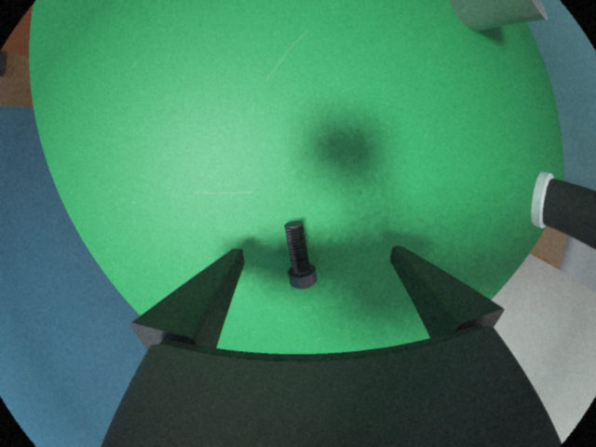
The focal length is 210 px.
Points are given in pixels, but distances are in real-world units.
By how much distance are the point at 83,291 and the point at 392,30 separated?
681mm

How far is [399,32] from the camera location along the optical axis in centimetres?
10.5

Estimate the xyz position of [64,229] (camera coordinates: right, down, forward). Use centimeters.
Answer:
(-58.9, 1.5, 30.7)

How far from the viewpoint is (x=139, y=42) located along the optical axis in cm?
8.3

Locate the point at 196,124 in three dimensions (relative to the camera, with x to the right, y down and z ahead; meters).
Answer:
(-0.063, -0.061, 0.112)

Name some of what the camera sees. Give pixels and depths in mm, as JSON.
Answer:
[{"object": "bolt", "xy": [299, 257], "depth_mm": 131}]

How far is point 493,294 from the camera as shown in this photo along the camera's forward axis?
215 mm

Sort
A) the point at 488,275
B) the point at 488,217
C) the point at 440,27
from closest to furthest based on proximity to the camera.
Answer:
the point at 440,27, the point at 488,217, the point at 488,275

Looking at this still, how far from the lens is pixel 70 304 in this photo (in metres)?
0.249

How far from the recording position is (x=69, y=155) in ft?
0.313

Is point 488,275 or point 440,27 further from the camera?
point 488,275

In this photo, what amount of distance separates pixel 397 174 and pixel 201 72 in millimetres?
149

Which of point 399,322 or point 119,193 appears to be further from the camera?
point 399,322

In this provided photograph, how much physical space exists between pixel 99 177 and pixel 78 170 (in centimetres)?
2.8

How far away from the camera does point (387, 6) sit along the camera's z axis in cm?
9.6

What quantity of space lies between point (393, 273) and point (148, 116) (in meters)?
0.218

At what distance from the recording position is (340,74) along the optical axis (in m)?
0.113

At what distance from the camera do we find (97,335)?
0.279 metres
